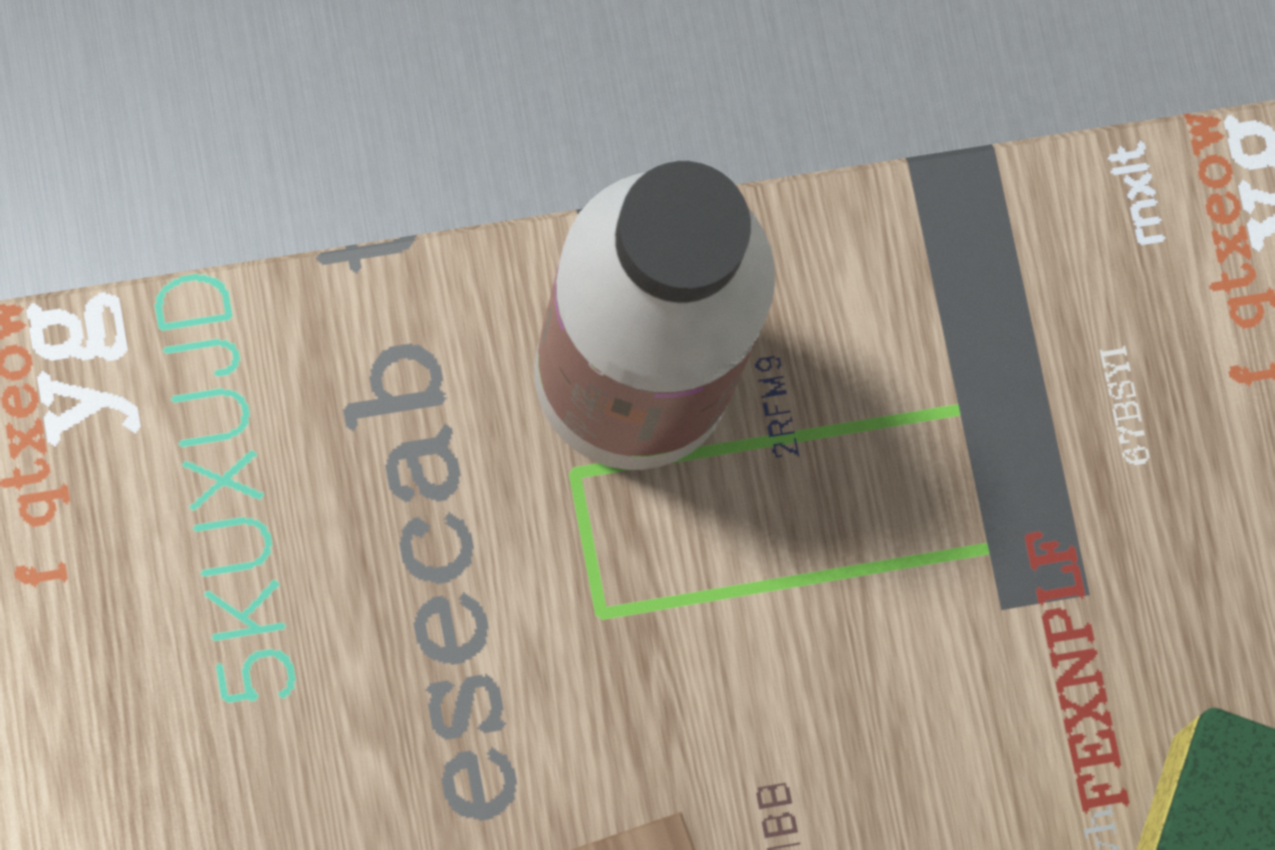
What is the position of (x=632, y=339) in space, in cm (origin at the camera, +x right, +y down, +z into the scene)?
(-0.1, -2.0, 102.6)

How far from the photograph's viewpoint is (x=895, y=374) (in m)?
1.140

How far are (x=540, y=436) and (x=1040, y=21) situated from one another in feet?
3.366

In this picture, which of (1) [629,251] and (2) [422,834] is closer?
(1) [629,251]

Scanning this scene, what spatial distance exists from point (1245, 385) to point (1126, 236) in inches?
1.96

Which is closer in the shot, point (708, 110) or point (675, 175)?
point (675, 175)

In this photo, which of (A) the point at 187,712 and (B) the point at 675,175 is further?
(A) the point at 187,712

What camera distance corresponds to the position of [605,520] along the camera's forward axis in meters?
1.124

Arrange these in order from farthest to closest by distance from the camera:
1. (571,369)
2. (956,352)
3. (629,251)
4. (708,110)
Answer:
(708,110)
(956,352)
(571,369)
(629,251)

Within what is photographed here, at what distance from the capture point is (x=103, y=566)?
1110 millimetres

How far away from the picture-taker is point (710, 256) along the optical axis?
999mm

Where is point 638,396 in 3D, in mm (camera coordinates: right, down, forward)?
(0, -7, 1054)

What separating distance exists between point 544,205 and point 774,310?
934 millimetres

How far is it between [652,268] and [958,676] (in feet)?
0.585

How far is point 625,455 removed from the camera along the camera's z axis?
111.3 centimetres

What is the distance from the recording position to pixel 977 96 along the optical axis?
2.100 m

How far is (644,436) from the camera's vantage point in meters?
1.092

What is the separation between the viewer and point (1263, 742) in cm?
108.6

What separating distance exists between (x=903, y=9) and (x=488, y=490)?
3.346 feet

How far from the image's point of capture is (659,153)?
207.9 cm

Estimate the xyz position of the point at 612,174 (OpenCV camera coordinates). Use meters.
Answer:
(-0.012, -0.118, 2.075)

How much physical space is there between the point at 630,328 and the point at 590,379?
0.039 m

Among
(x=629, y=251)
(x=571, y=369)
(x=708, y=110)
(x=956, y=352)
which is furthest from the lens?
(x=708, y=110)
